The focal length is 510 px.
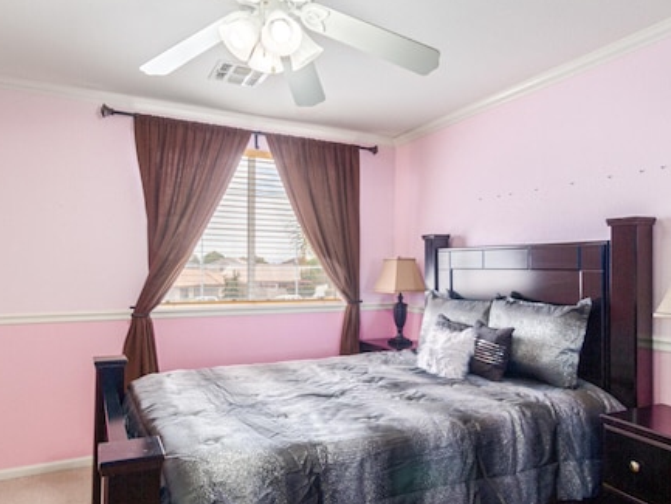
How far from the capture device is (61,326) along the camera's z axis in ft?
11.6

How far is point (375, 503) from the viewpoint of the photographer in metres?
1.81

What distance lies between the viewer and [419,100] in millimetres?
3765

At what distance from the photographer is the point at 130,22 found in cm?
264

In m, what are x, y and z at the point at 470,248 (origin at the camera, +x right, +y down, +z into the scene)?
(1.00, -0.02, 3.75)

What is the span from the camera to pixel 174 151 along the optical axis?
3861mm

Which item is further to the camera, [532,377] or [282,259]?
[282,259]

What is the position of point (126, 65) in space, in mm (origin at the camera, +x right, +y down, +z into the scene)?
(-1268, -1126, 3202)

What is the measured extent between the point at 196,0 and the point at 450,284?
8.48 ft

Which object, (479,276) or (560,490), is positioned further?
(479,276)

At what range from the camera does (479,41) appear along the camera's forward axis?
2.78m

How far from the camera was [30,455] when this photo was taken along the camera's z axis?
341 centimetres

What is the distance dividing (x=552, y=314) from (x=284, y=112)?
252cm

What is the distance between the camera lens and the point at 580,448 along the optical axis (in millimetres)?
2287

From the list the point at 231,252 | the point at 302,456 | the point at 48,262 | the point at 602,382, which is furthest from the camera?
the point at 231,252

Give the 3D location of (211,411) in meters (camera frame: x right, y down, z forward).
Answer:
(-0.54, 0.70, 2.23)

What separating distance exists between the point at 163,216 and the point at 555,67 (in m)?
2.82

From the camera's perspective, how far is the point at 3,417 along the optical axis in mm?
3358

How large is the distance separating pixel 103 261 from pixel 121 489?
2574 mm

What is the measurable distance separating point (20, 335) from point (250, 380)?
172cm

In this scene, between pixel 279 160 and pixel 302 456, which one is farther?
pixel 279 160

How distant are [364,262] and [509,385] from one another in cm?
221

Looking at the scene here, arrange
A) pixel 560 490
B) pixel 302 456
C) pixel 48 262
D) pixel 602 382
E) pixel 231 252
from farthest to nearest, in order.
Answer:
pixel 231 252
pixel 48 262
pixel 602 382
pixel 560 490
pixel 302 456
